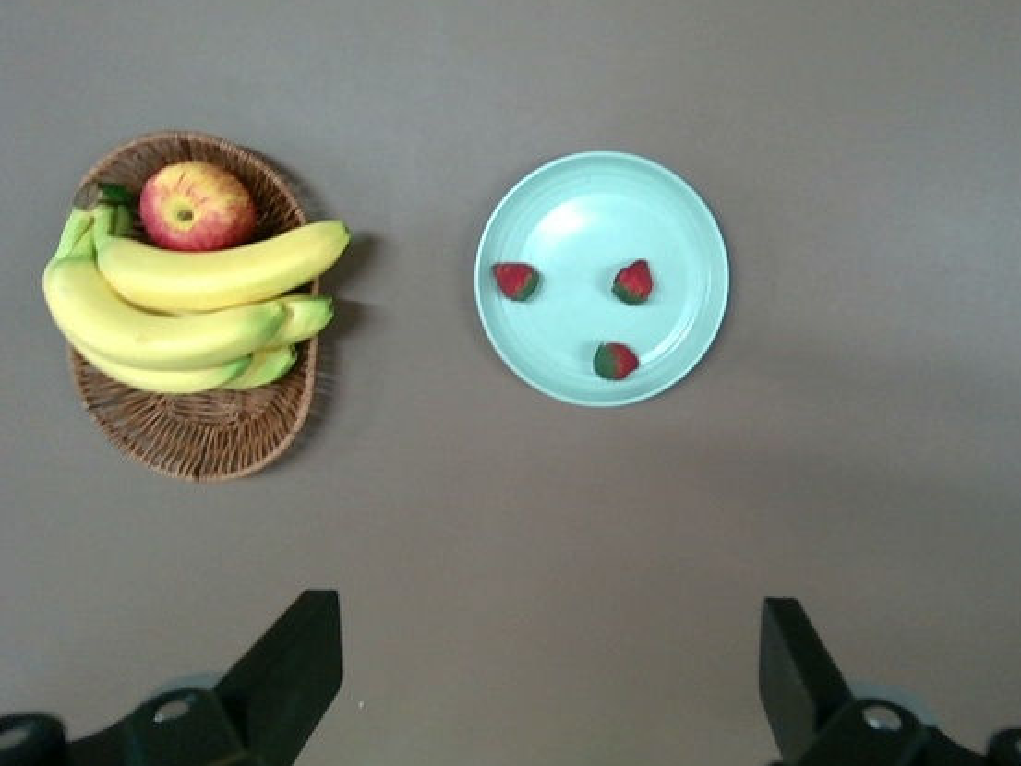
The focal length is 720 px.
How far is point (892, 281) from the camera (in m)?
0.58
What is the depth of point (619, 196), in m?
0.57
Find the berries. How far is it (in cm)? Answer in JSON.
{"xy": [514, 283], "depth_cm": 56.2}
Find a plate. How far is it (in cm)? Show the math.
Location: (552, 215)
Edges: (473, 279), (730, 279)
Span in the image = 730 − 473 = 257 px
Physical span ≈ 20.2 cm
Distance = focal length × physical span ÷ span in the image = 720 × 20.2 ÷ 257 = 56.6 cm
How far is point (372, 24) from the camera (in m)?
0.56
